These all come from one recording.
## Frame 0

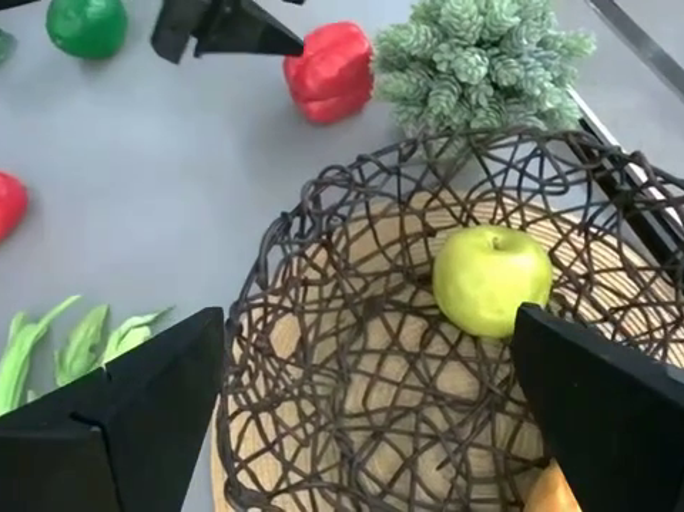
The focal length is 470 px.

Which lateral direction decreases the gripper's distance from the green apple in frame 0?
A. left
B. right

B

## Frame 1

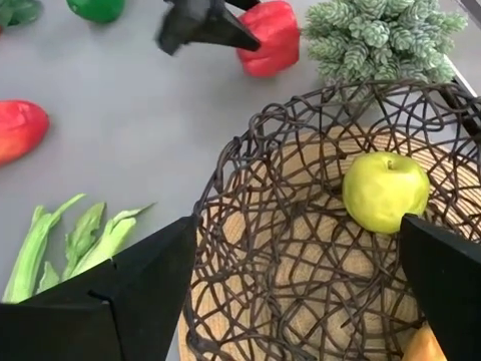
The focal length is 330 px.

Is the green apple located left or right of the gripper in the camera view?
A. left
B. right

B

